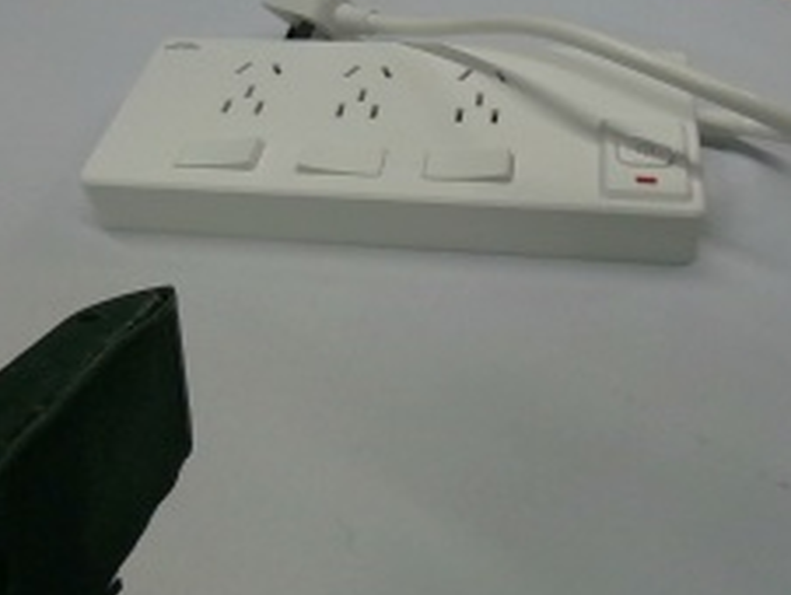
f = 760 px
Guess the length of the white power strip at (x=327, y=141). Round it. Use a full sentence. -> The true length of the white power strip at (x=327, y=141), not its pixel size, is 21 centimeters.
